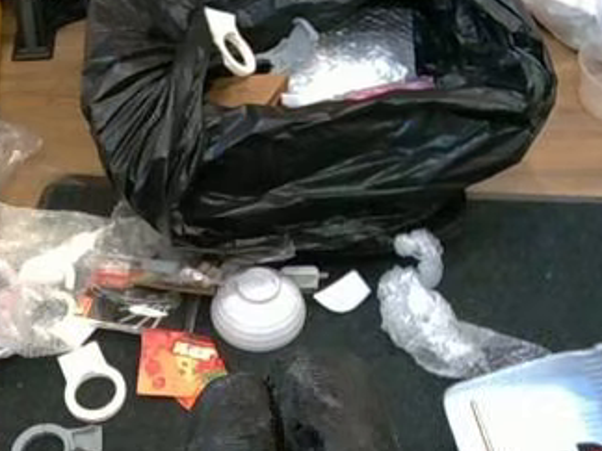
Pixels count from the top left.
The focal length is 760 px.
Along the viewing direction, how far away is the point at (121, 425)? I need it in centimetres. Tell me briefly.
The point at (121, 425) sits 75.2 cm from the camera.
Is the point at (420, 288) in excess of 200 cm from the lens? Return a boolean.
False
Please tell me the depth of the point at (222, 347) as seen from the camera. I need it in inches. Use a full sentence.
From where the picture was taken, the point at (222, 347) is about 32.4 in away.
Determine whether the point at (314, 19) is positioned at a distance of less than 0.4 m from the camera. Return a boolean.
False
